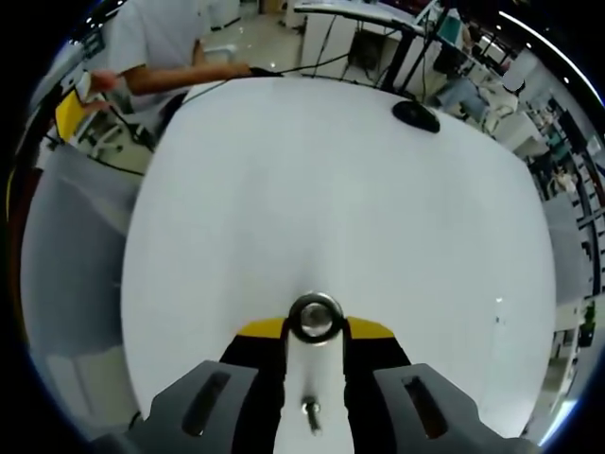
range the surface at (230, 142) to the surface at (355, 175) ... 17.9 cm
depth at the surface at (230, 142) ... 24.7 cm
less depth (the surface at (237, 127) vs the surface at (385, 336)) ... The surface at (385, 336)
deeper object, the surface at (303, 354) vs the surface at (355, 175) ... The surface at (355, 175)
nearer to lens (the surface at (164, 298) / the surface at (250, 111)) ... The surface at (164, 298)
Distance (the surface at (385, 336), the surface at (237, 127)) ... 30.6 cm
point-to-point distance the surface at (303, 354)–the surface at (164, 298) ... 16.6 cm
